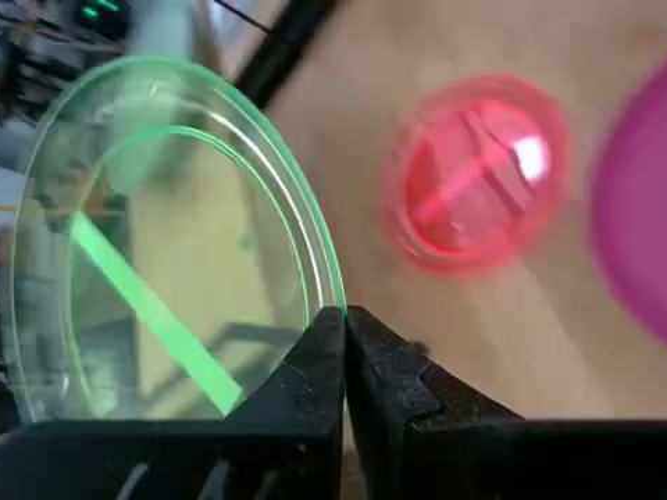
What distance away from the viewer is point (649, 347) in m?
0.256

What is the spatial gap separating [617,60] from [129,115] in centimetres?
29.9

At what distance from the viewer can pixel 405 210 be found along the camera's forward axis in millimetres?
397

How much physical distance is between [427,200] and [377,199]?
2.26 inches

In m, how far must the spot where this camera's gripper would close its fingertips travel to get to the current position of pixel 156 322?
0.067

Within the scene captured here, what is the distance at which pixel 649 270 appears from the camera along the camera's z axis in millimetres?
251

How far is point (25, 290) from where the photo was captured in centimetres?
15.4

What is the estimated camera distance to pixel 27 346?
152mm

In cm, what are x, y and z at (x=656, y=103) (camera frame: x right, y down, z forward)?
(18.0, -8.2, 26.2)

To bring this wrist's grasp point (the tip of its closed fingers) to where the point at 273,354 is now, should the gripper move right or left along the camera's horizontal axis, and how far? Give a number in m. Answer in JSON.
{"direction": "left", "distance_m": 0.020}

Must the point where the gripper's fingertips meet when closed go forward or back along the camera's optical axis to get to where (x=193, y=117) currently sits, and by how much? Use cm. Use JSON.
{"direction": "forward", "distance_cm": 2.4}

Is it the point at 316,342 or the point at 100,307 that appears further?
the point at 100,307

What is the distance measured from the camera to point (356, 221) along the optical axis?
0.441m

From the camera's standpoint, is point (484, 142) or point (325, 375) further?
point (484, 142)

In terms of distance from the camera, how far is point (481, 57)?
368 mm

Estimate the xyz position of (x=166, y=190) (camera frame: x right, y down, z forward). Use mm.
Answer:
(-54, -19, 141)

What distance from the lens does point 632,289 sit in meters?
0.249

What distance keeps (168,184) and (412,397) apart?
108 millimetres

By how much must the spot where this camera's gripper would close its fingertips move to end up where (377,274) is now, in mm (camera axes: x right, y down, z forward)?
(35, 2, 300)

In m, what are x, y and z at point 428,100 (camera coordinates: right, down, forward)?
(0.083, -0.131, 0.402)

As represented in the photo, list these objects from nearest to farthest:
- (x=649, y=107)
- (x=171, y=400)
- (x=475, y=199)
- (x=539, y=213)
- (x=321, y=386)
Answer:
(x=321, y=386)
(x=171, y=400)
(x=649, y=107)
(x=539, y=213)
(x=475, y=199)

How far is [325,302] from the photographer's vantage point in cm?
11.7

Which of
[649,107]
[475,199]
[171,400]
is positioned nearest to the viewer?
[171,400]

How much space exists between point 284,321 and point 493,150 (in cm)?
27.7

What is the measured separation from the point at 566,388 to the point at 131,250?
26.3cm

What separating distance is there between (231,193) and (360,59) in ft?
1.307
